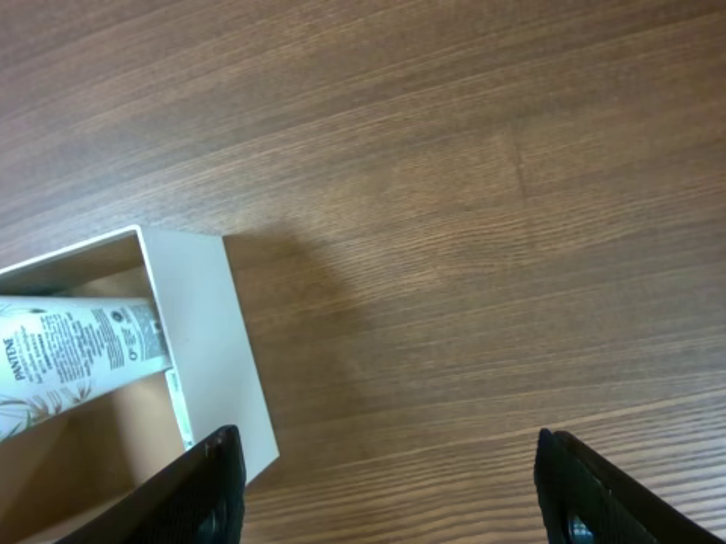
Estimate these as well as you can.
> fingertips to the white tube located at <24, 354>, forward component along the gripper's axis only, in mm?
about 126 mm
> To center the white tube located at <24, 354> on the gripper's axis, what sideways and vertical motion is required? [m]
left by 0.185 m, then down by 0.065 m
